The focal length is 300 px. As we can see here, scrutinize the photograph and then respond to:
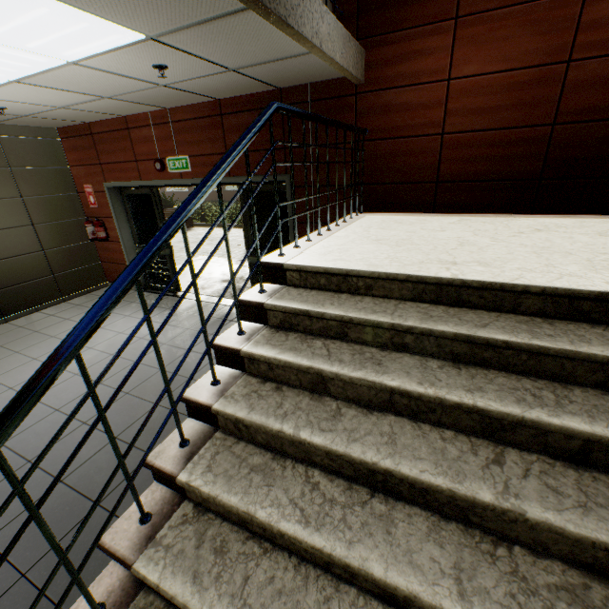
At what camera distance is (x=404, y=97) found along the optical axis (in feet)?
11.2

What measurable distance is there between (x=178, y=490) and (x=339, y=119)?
13.4ft

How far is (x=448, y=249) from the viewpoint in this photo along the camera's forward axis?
2.20 meters

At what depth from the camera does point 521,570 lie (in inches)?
40.9

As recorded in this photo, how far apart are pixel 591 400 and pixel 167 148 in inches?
233

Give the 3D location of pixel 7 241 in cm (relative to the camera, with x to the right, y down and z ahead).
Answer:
(-538, -114, 551)

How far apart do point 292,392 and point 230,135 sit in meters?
4.21

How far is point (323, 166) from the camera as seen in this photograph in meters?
4.09

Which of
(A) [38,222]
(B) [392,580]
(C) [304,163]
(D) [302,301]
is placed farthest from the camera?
(A) [38,222]

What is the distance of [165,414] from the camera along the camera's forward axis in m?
3.28

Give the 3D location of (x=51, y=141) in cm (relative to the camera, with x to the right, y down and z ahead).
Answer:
(-490, -317, 591)

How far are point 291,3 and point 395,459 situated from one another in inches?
108

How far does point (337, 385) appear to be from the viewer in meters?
1.58

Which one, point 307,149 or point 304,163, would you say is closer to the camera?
point 304,163

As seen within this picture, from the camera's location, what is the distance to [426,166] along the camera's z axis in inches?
141

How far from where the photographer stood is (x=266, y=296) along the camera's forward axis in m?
2.02

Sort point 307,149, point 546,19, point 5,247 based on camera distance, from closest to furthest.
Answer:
point 546,19
point 307,149
point 5,247

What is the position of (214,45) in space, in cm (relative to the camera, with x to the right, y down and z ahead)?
(-73, -211, 248)

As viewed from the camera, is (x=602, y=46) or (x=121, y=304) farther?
(x=121, y=304)

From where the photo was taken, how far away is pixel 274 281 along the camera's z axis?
2.21m

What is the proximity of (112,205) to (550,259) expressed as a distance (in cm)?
707

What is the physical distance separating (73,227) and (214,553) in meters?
7.36

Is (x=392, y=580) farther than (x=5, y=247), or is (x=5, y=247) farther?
(x=5, y=247)
